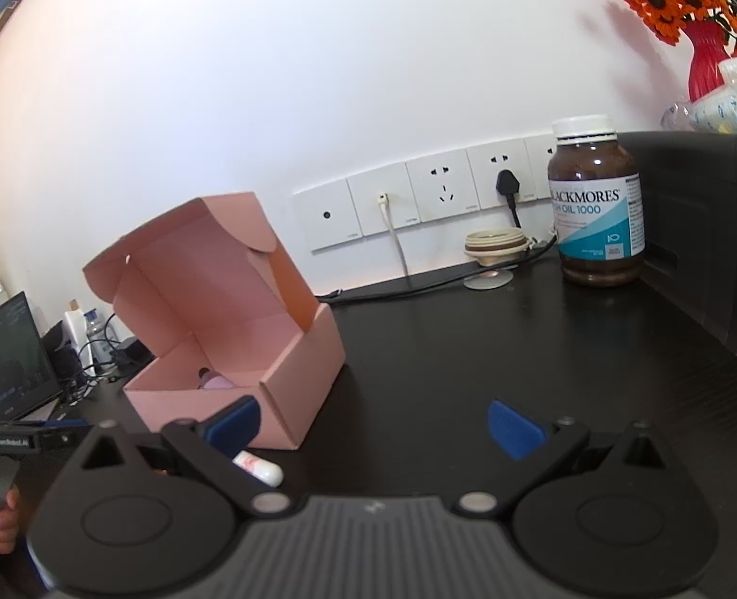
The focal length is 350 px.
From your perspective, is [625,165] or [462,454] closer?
[462,454]

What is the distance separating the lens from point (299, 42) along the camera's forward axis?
410mm

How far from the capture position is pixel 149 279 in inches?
11.95

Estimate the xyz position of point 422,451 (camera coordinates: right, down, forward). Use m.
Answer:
(0.031, 0.087, 0.187)

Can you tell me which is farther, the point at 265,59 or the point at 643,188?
the point at 265,59

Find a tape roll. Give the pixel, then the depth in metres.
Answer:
(496, 243), 0.405 metres

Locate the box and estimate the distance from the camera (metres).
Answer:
(275, 396), 0.204 metres

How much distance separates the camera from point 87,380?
1.917 feet

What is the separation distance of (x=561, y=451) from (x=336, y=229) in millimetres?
464

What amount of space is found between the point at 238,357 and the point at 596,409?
32.1 centimetres

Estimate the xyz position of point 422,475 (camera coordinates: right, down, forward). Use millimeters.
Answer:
(29, 94, 170)

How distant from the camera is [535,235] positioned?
452 mm

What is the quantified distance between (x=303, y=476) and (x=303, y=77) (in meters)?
0.494

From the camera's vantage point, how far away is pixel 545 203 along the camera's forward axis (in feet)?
1.427

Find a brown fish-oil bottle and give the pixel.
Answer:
(596, 206)

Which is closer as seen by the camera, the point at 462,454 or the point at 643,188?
the point at 462,454

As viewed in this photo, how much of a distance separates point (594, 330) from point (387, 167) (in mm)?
339

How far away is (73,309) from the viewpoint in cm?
66.4

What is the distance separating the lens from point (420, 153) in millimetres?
448

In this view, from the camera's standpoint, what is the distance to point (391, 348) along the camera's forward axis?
1.031 ft

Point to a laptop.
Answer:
(14, 358)
